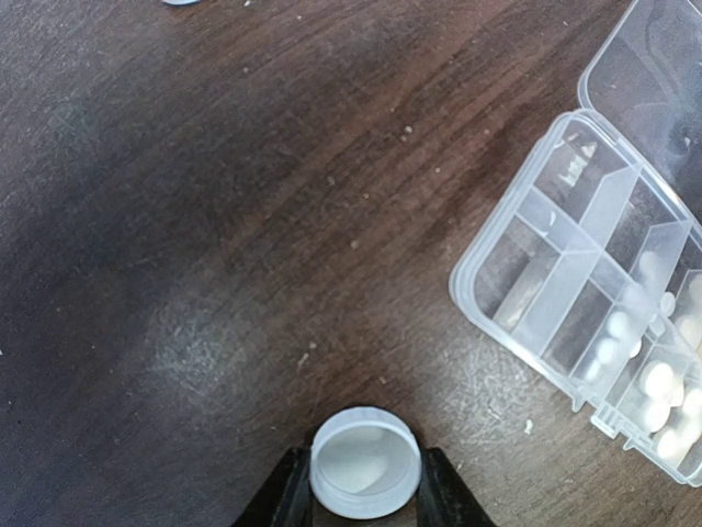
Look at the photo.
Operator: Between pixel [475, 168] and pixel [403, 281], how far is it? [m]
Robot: 0.038
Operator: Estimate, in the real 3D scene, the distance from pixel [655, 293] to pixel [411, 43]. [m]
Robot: 0.103
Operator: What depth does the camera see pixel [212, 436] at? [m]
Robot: 0.097
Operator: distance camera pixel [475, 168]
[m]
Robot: 0.097
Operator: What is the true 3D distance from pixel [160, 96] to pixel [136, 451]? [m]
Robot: 0.115
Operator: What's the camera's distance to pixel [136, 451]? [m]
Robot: 0.097
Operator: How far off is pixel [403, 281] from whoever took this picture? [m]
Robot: 0.097
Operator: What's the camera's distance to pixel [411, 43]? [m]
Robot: 0.096
